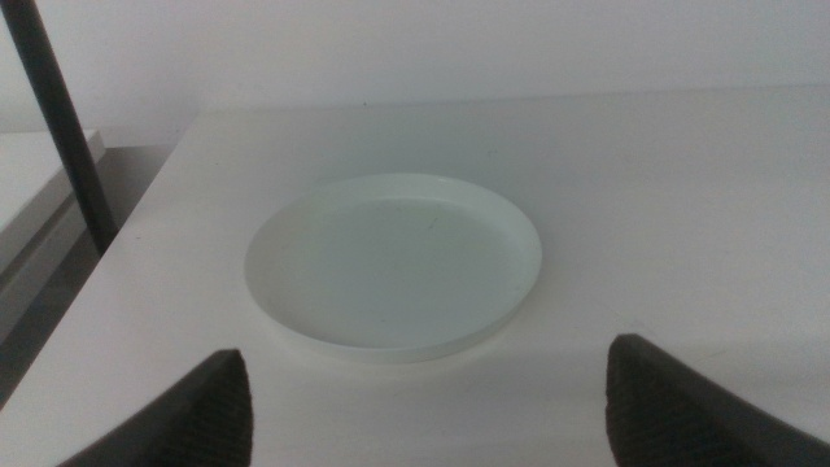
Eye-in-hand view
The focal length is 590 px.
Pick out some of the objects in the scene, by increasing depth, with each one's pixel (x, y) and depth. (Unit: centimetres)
1. black metal pole: [25, 25], 35.1 cm
2. white round plate: [398, 267], 38.5 cm

